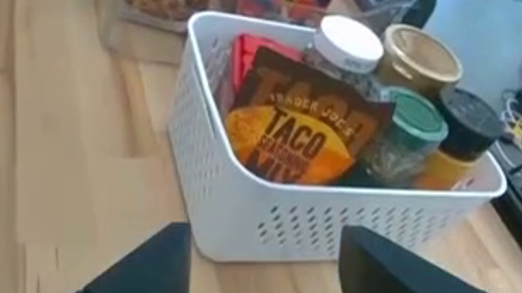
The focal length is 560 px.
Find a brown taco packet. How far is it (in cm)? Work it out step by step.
Location: (302, 121)
Opposite edges: (234, 98), (356, 154)
Apparent size = √((356 - 234)² + (154 - 98)²) = 134 px
Actual size ≈ 7.5 cm
Distance = focal length × actual size / apparent size = 560 × 7.5 / 134 = 31.3 cm
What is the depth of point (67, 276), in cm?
29.6
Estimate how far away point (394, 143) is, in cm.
31.0
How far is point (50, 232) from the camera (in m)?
0.31
